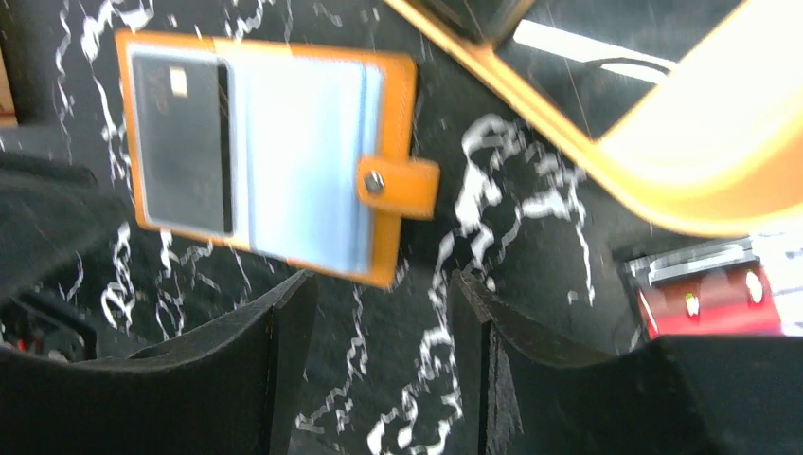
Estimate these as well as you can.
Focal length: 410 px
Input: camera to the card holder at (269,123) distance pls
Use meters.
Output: roughly 0.186 m
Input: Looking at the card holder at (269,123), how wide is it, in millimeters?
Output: roughly 100 mm
